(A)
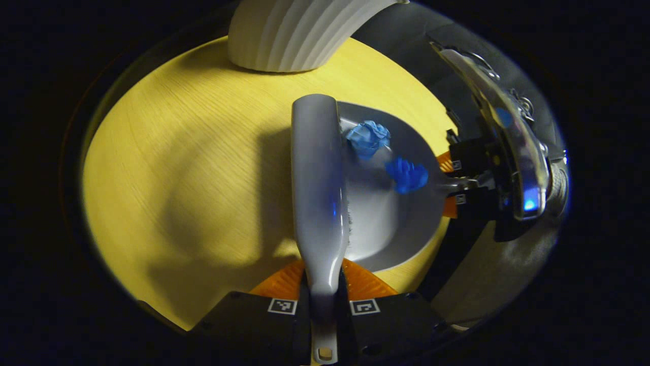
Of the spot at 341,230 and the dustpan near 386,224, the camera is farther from the dustpan near 386,224.
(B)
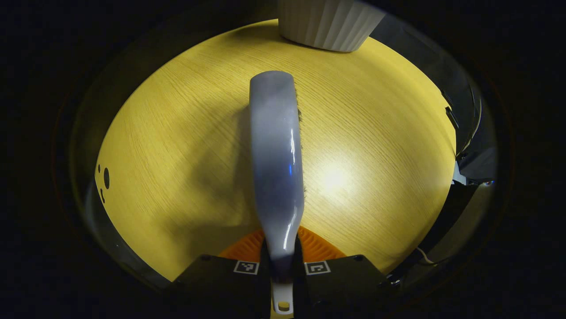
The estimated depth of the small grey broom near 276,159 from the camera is 3.5 inches.
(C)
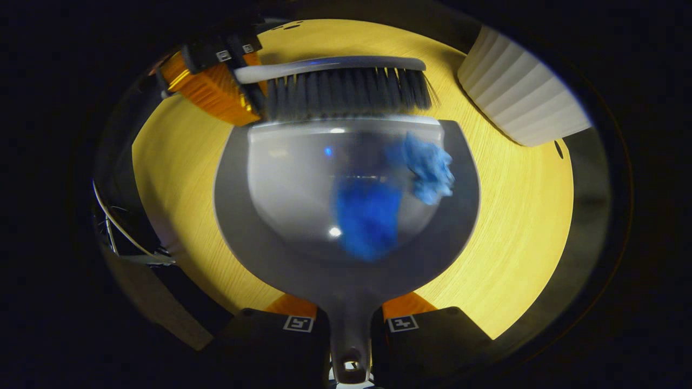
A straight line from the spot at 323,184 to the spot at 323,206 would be 0.9 inches long.
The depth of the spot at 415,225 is 5.7 inches.
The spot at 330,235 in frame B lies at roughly 5.6 inches from the camera.
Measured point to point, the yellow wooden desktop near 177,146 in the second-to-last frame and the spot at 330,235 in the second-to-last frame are 8.9 inches apart.
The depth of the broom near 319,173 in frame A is 3.6 inches.
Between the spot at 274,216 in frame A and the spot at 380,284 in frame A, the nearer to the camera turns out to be the spot at 380,284 in frame A.
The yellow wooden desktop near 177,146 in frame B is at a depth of 5.5 inches.
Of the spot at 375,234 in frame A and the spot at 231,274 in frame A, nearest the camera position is the spot at 231,274 in frame A.
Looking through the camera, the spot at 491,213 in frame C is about 5.5 inches away.
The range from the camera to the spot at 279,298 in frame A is 2.7 inches.
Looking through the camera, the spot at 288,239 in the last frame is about 5.8 inches away.
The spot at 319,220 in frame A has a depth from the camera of 3.5 inches.
